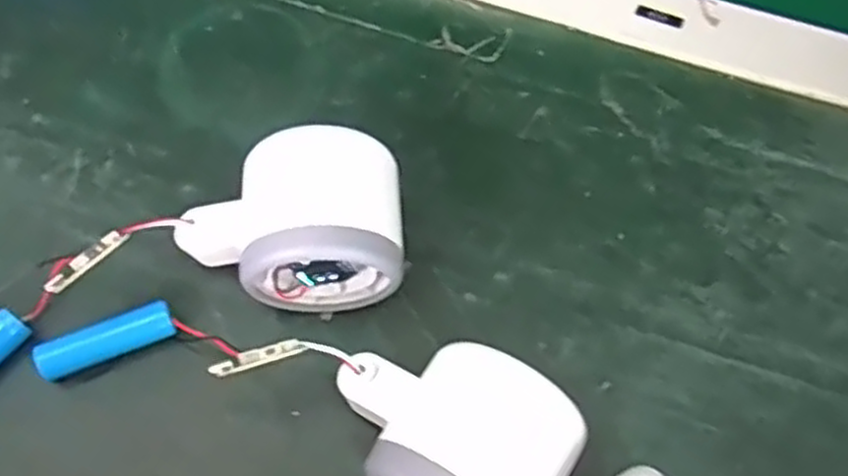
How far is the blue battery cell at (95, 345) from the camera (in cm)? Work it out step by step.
Opposite edges: (35, 367), (171, 317)
True span ≈ 5.4 cm
Apparent span = sqrt((171 - 35)^2 + (367 - 317)^2) = 145 px
Focal length ≈ 780 px
Depth = focal length * true span / apparent span = 780 * 5.4 / 145 = 29.0 cm
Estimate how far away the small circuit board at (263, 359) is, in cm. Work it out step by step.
Opposite edges: (208, 372), (302, 343)
True span ≈ 3.2 cm
Apparent span = sqrt((302 - 208)^2 + (372 - 343)^2) = 98 px
Depth = focal length * true span / apparent span = 780 * 3.2 / 98 = 25.5 cm
